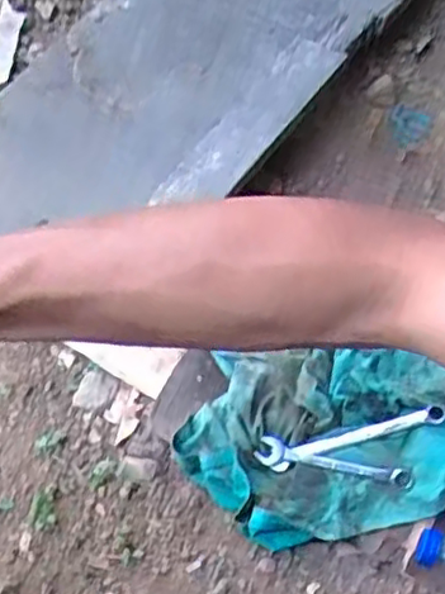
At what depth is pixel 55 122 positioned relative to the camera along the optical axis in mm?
864

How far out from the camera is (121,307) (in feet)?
1.155

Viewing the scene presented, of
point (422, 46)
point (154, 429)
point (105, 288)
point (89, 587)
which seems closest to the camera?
point (105, 288)

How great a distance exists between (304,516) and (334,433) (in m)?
0.085

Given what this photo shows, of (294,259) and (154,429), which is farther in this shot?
(154,429)

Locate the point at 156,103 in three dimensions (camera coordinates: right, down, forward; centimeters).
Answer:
(-7.2, -20.9, 88.8)

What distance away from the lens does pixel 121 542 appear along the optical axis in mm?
667

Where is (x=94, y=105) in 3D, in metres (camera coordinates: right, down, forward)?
(-0.140, -0.205, 0.889)

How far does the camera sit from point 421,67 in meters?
0.994

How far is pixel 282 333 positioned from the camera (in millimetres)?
365

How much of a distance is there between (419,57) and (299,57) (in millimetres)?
183

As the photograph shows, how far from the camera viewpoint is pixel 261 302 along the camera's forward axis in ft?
1.154

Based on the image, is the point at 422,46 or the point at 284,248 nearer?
the point at 284,248

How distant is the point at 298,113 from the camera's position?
923 mm

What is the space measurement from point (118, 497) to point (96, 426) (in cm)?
7.7

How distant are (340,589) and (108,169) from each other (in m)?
0.495

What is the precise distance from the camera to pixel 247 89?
891 mm

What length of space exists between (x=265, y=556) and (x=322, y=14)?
0.645 meters

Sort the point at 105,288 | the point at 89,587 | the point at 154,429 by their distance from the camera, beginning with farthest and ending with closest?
the point at 154,429 → the point at 89,587 → the point at 105,288

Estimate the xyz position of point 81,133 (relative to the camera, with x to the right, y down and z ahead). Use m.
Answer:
(-0.150, -0.171, 0.861)

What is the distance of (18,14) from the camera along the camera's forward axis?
3.356 feet

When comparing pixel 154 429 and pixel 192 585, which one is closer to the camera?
pixel 192 585

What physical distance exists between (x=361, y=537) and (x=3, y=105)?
22.84 inches
